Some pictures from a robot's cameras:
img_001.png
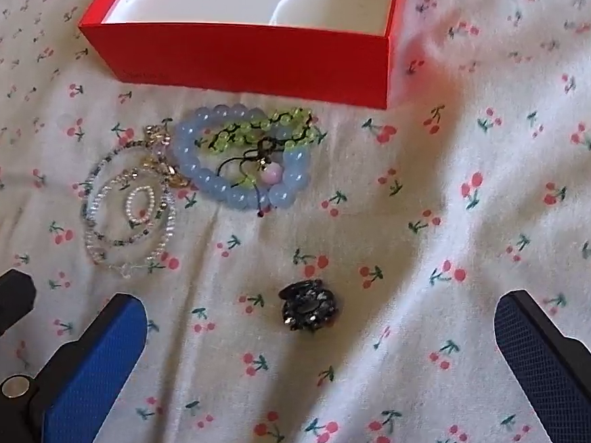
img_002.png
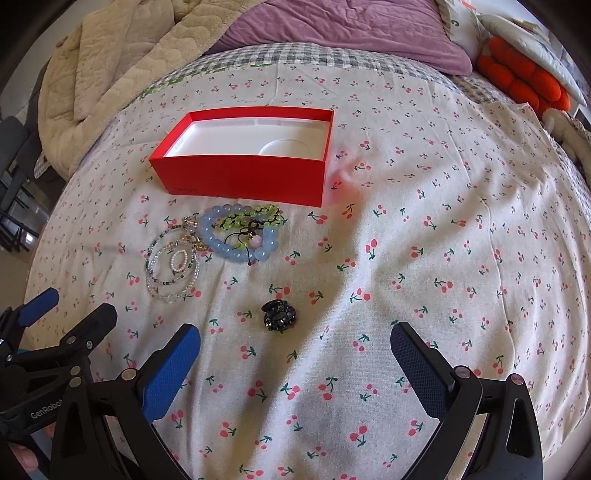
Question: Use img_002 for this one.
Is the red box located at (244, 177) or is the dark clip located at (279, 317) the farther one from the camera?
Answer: The red box, by depth.

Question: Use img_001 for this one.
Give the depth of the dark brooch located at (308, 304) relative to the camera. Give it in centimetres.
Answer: The camera is 17.2 centimeters from the dark brooch located at (308, 304).

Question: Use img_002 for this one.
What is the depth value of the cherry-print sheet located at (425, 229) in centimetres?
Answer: Estimated at 19.4 centimeters.

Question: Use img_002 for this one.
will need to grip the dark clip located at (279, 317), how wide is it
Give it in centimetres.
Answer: Roughly 2.4 centimeters.

